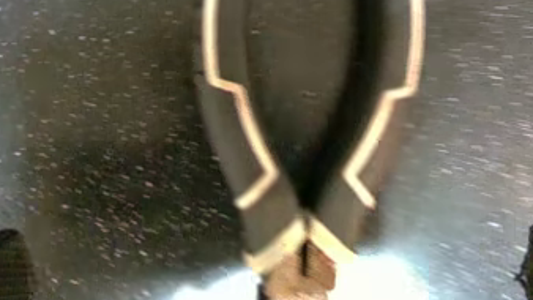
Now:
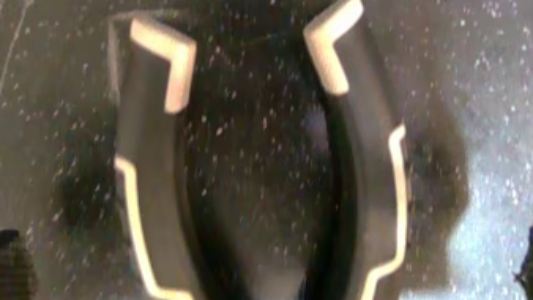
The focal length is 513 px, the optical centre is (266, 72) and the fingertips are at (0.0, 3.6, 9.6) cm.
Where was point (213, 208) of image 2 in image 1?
[259, 47]
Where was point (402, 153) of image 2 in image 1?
[419, 5]
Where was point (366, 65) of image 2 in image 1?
out of view
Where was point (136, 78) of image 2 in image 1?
out of view
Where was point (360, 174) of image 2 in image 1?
[385, 14]
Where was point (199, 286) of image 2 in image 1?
[251, 85]
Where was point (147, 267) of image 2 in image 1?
[214, 59]
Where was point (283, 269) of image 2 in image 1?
[308, 110]
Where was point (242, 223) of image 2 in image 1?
[280, 64]
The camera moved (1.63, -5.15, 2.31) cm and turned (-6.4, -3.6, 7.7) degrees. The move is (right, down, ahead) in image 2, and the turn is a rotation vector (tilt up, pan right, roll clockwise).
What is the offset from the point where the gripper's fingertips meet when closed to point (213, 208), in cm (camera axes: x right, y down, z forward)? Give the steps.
Match in image 1: (259, 47)
Lens distortion: small
Without the rotation = (259, 47) rotated by (6.4, 3.6, -7.7) degrees = (284, -12)
Disparity in y = -12 - 208 = -220 px
Pixels from centre = -12 - 72 = -84 px
Depth = (focal length * move down - pixels from centre * move ahead) / disparity = (513 * (-5.15) - (-84) * 2.31) / (-220) = (-2641.95 - (-194.04)) / (-220) = -2447.91 / (-220) = 11.1 cm
Right of the camera = (x - centre x) * depth / focal length = (213 - 266) * 11.1 / 513 = -1.1 cm
Down from the camera = (y - centre y) * depth / focal length = (208 - 72) * 11.1 / 513 = 2.9 cm
From the fingertips = (right, down, depth) - fingertips = (-1.1, 2.9, 11.1) - (0.0, 3.6, 9.6) = (-1.1, -0.7, 1.5) cm
Would closing now pinch that exact spot? maybe
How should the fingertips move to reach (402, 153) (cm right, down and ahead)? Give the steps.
Match in image 1: (419, 5)
Lens distortion: small
Without the rotation = (419, 5) rotated by (6.4, 3.6, -7.7) degrees = (444, -80)
Disparity in y = -80 - 153 = -233 px
Pixels from centre = -80 - 72 = -152 px
Depth = (focal length * move down - pixels from centre * move ahead) / disparity = (513 * (-5.15) - (-152) * 2.31) / (-233) = (-2641.95 - (-351.12)) / (-233) = -2290.83 / (-233) = 9.8 cm
Right of the camera = (x - centre x) * depth / focal length = (402 - 266) * 9.8 / 513 = 2.6 cm
Down from the camera = (y - centre y) * depth / focal length = (153 - 72) * 9.8 / 513 = 1.5 cm
From the fingertips = (right, down, depth) - fingertips = (2.6, 1.5, 9.8) - (0.0, 3.6, 9.6) = (2.6, -2.1, 0.2) cm
Would closing now pinch that exact spot? maybe
